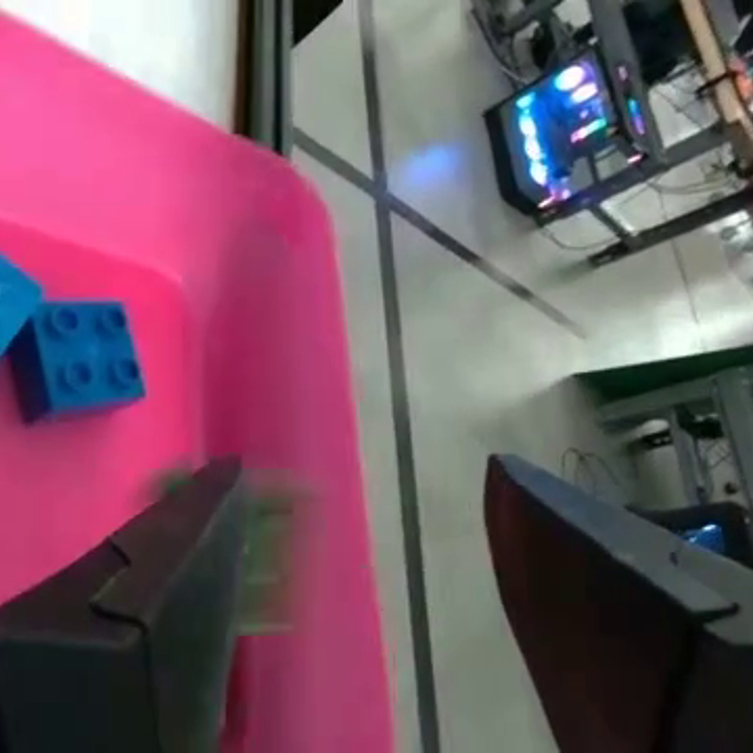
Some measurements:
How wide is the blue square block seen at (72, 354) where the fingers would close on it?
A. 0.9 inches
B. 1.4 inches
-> B
